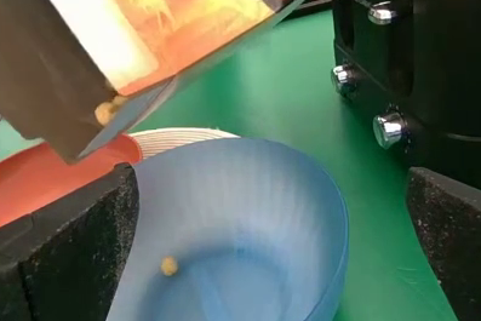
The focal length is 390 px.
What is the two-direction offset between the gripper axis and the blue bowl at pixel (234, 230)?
left 10 mm, then down 115 mm
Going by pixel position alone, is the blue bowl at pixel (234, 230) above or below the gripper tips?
below
